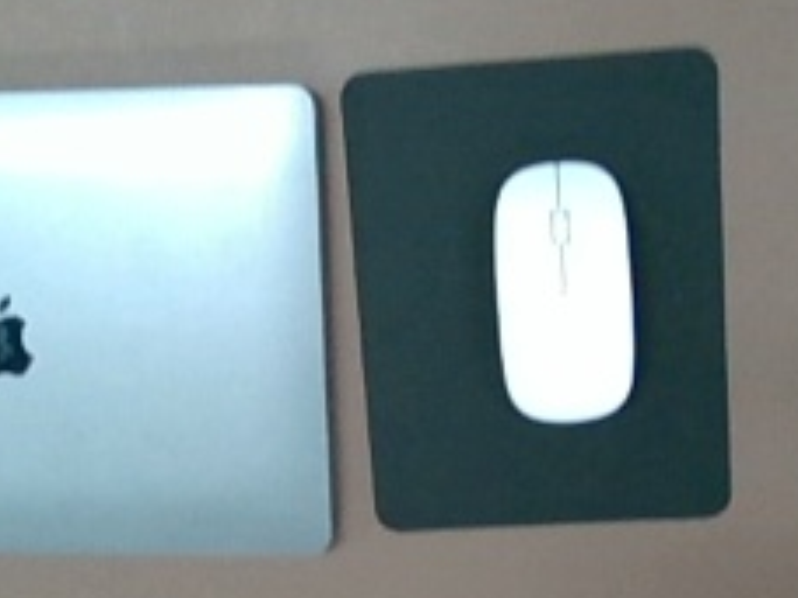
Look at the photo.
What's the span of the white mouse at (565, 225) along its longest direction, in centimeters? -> Around 11.5 cm long.
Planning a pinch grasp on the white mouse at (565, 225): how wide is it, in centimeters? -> Close to 5.8 cm.
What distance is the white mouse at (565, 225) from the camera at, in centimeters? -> It's 58.3 cm away.
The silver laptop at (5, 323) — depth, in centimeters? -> 62.2 cm.
